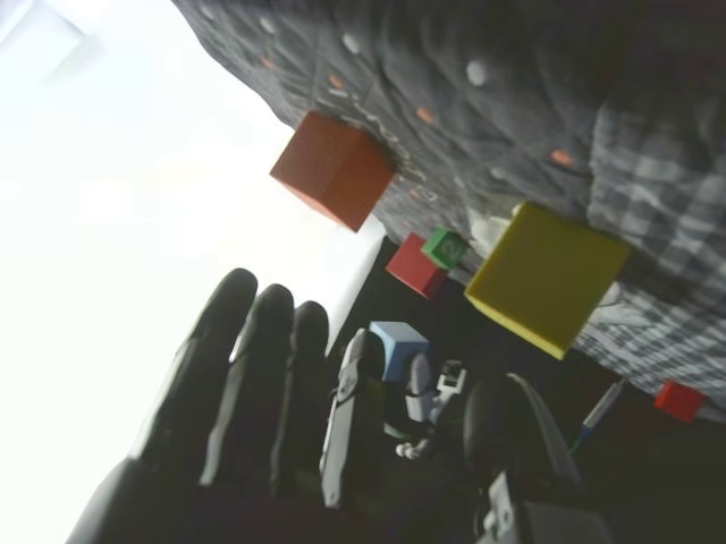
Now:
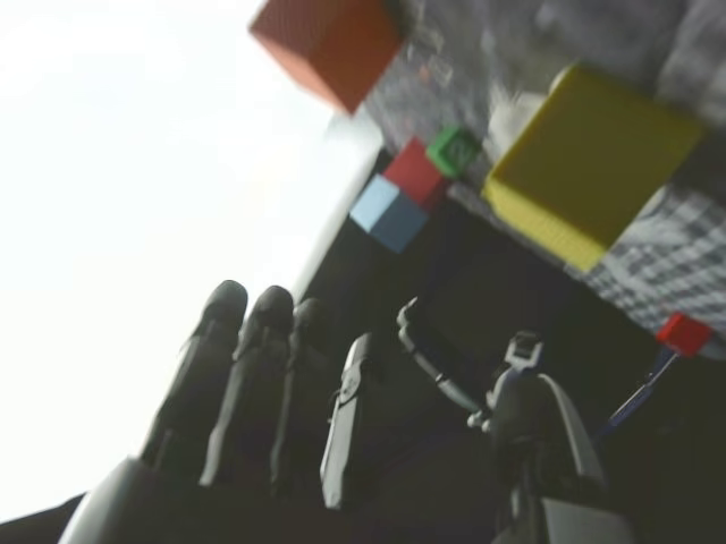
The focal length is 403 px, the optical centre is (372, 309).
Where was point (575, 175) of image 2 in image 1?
[538, 285]
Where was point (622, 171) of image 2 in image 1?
[574, 280]
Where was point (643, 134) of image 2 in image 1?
[585, 251]
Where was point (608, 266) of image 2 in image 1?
[598, 339]
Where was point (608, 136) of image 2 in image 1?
[559, 254]
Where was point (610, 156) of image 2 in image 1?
[563, 269]
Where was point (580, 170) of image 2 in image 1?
[541, 281]
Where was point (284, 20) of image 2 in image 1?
[295, 167]
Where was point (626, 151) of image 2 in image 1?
[575, 264]
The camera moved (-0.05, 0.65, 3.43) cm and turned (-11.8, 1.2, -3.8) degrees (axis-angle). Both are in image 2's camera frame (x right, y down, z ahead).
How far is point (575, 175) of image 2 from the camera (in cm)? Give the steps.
Match in image 1: (538, 285)
Lens distortion: too large to triangulate
Depth by eye ≈ 14.2 cm
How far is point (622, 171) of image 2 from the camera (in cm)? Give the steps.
Match in image 1: (574, 280)
Lens distortion: too large to triangulate
Depth by eye ≈ 13.6 cm
